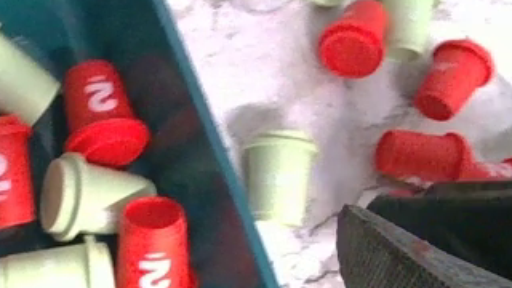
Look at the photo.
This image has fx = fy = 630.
the red pod @ (x=109, y=135) width across: 3 cm
the red pod @ (x=109, y=135) distance from lens: 26 cm
approx. length of the red pod @ (x=109, y=135): 5 cm
